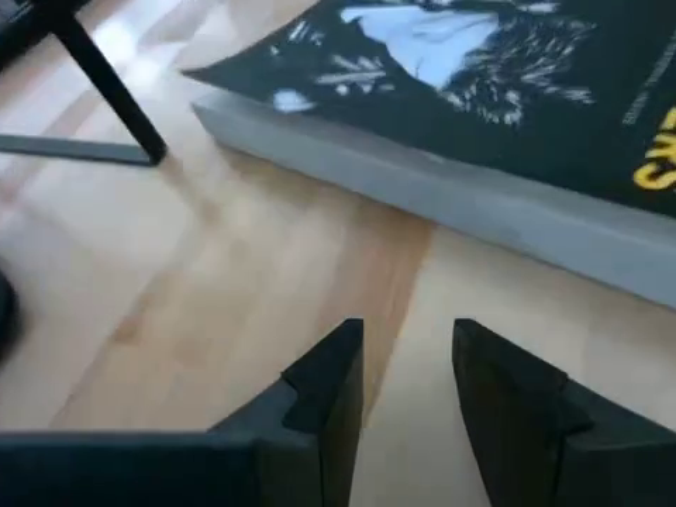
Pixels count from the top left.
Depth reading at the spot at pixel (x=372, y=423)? ~111 mm
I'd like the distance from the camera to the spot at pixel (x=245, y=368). ~131 mm
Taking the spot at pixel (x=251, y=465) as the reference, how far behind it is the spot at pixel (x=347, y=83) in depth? ~125 mm
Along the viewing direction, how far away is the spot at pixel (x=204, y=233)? ~171 mm
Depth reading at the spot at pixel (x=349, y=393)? ~78 mm
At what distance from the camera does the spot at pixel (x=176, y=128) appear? ~221 mm
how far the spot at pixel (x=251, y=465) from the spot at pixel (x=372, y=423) ~81 mm
